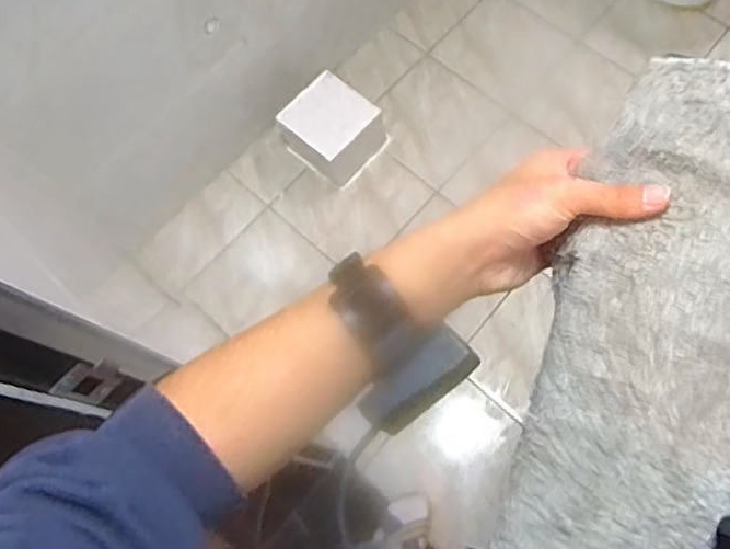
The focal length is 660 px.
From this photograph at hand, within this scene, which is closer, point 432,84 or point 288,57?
point 288,57

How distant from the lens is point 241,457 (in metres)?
0.387

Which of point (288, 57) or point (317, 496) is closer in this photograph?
point (317, 496)

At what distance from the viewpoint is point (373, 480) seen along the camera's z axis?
1.429 m

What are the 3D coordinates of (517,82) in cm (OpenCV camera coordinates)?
(42.3, -53.2, 175.0)

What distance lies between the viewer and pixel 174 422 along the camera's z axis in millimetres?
383

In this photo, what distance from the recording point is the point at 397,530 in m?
1.378

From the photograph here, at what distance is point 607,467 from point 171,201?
1391mm

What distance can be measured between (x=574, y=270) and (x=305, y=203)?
1.304 metres

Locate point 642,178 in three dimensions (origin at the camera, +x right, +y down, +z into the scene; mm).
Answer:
(172, -59, 388)

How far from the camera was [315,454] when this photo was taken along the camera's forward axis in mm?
1443

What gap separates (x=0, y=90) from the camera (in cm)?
110.7

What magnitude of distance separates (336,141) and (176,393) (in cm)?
122.3

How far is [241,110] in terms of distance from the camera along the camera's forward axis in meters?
1.585

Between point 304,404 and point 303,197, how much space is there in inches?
51.45

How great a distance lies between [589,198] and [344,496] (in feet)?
3.794

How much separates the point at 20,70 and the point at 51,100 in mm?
98

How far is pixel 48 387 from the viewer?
507 mm

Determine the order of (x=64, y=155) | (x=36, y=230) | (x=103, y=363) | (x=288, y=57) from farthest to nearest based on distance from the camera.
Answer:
(x=288, y=57) > (x=64, y=155) > (x=36, y=230) > (x=103, y=363)

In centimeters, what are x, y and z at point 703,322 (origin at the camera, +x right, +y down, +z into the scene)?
(19.7, 2.8, 37.1)

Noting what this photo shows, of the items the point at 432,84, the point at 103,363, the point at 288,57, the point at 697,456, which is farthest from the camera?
the point at 432,84

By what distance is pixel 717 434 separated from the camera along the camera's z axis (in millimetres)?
367

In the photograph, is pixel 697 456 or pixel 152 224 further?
pixel 152 224
